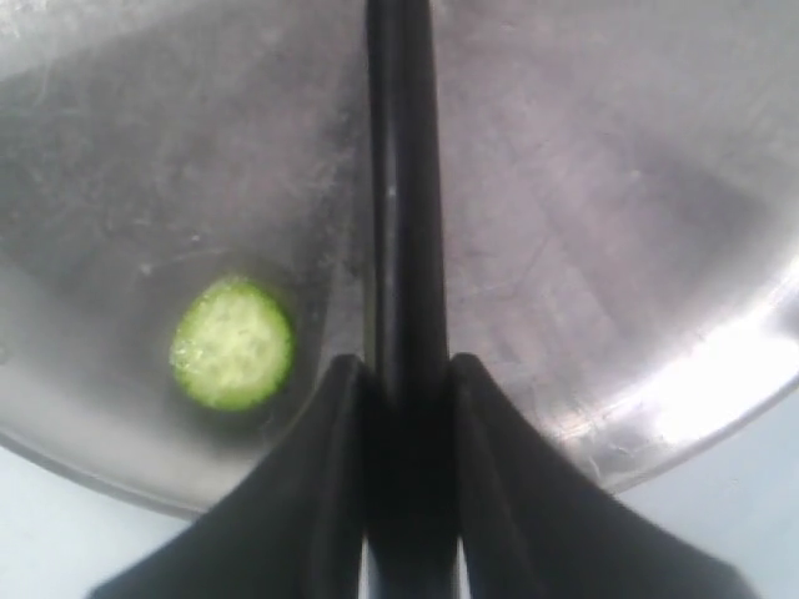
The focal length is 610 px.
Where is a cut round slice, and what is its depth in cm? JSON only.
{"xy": [231, 343], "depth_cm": 12.6}
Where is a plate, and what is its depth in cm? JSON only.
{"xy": [601, 225], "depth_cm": 13.4}
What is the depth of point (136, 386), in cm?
13.5
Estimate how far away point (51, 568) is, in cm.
14.2
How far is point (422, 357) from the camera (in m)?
0.106
